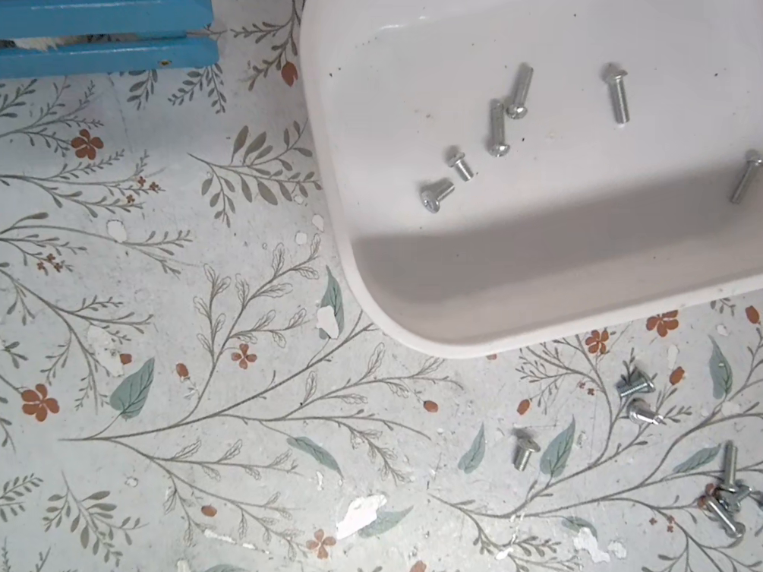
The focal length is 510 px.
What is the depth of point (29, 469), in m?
0.272
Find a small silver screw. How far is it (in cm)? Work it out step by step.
Location: (523, 73)
Edge pixels: (513, 119), (531, 66)
Span in pixels = √((531 - 513)² + (119 - 66)²) = 56 px
Actual span ≈ 2.7 cm
Distance = focal length · actual span / span in pixels = 510 · 2.7 / 56 = 24.6 cm
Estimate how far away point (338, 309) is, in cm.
26.9
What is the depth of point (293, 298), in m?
0.268
